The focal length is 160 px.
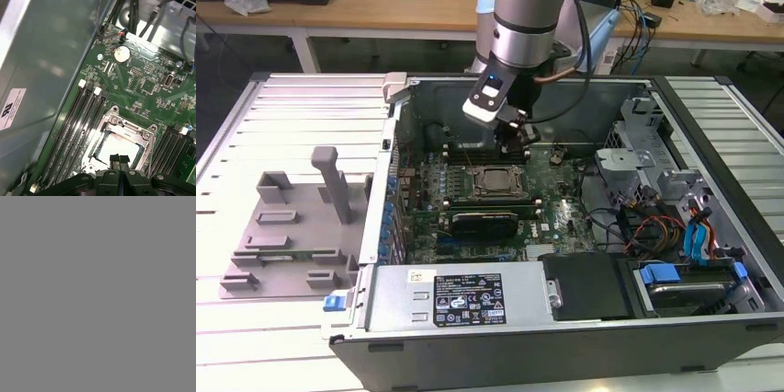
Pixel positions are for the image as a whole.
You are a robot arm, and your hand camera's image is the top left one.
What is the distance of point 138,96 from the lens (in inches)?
8.18

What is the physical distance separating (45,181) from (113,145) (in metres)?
0.104

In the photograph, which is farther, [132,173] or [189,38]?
[189,38]

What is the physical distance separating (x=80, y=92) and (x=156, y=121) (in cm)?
10.5

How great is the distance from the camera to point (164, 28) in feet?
0.702

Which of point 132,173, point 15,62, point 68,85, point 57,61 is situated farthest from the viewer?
point 68,85

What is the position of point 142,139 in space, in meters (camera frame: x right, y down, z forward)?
(0.057, 0.054, 0.202)

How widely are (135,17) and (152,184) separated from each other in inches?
7.76

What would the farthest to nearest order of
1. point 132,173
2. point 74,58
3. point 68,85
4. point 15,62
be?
point 68,85, point 74,58, point 132,173, point 15,62

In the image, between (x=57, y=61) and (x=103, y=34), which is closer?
(x=57, y=61)

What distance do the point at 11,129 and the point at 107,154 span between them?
0.124 metres

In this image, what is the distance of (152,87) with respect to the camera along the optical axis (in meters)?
0.205

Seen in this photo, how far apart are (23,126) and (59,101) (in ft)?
0.226

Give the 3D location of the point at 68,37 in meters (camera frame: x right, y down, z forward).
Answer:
(-0.025, -0.051, 0.139)

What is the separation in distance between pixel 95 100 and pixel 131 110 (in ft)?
0.160

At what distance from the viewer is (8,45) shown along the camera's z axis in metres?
0.066

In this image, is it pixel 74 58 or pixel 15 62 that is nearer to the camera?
pixel 15 62

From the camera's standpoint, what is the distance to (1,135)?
114 millimetres

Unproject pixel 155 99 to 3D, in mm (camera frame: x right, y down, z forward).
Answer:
(75, 2, 206)

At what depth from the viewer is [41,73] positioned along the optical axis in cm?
12.6

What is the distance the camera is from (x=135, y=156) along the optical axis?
205 millimetres

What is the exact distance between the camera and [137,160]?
0.208 metres

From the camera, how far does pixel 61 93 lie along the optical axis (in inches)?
7.73
